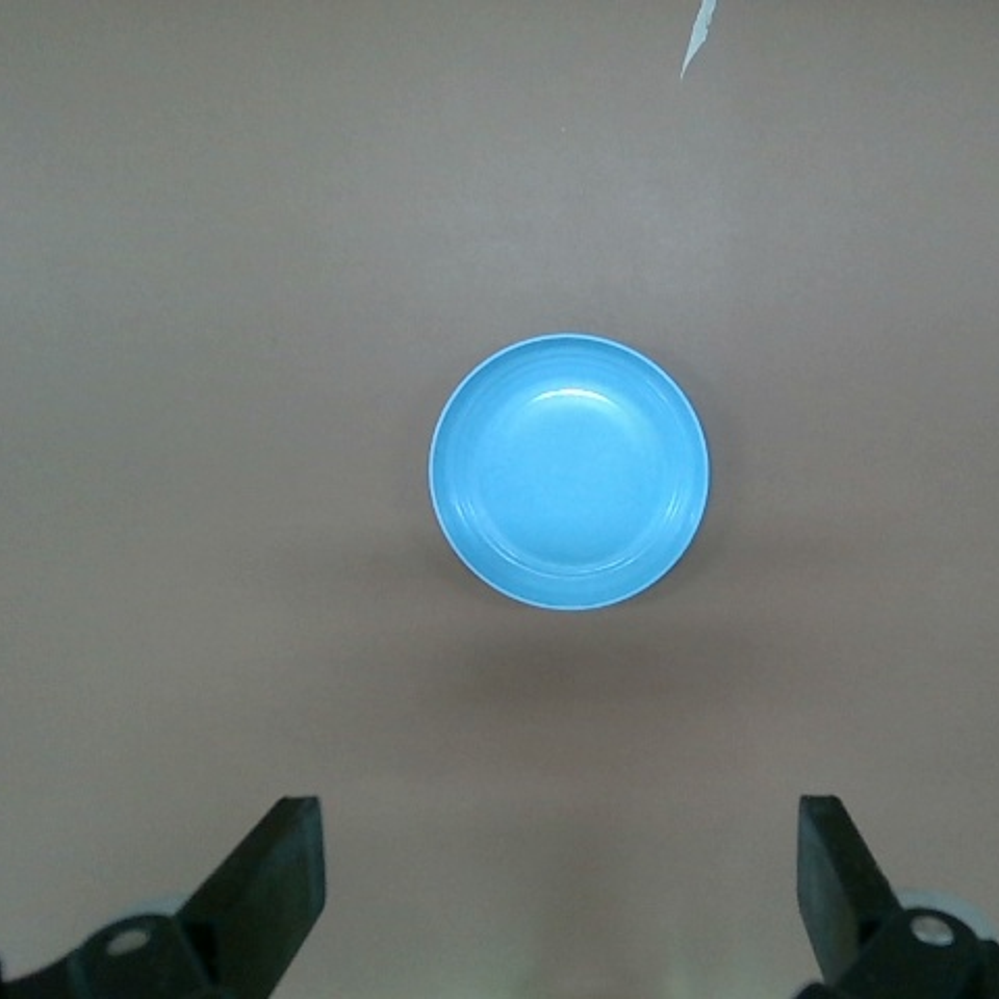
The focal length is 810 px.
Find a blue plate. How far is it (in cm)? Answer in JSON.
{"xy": [569, 471], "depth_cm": 58.9}
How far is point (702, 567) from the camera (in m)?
0.610
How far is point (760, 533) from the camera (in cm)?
60.7
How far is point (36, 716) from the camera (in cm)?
61.9
